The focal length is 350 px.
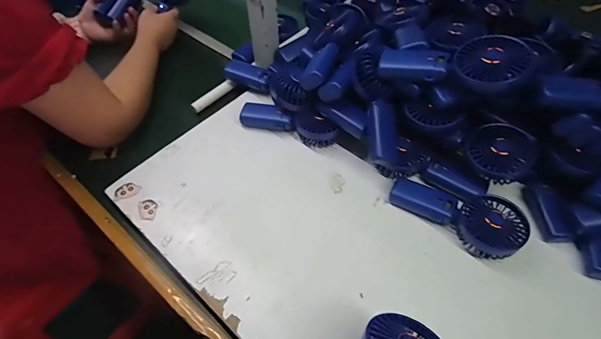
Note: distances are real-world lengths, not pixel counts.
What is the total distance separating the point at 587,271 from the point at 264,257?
0.435 meters

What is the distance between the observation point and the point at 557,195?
51.1cm

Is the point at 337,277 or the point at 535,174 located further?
the point at 535,174

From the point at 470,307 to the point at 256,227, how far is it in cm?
30.6

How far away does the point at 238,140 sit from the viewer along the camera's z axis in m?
0.618

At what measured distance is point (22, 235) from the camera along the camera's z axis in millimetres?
640

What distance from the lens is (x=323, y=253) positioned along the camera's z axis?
49.7 cm

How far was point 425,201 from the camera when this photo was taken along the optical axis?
514 mm

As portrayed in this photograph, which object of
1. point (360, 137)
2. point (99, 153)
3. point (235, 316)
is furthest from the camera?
point (99, 153)

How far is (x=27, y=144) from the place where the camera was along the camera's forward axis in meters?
0.568

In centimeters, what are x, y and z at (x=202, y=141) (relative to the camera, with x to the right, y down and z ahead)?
(-17.1, -4.8, 61.9)

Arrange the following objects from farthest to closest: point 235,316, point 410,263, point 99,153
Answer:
point 99,153
point 410,263
point 235,316

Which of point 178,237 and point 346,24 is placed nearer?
point 178,237

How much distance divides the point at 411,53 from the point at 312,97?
0.551 feet

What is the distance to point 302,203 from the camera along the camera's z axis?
1.787 feet

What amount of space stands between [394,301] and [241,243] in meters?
0.221

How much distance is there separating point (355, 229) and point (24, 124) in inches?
21.00

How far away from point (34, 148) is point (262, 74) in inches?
15.79

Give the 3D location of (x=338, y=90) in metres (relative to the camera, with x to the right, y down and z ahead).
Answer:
(0.058, -0.119, 0.535)

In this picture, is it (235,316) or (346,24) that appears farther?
(346,24)

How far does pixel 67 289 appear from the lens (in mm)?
771

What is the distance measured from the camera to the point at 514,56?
0.428 meters

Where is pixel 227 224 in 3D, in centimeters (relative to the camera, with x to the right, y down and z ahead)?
(-10.7, 8.1, 51.9)
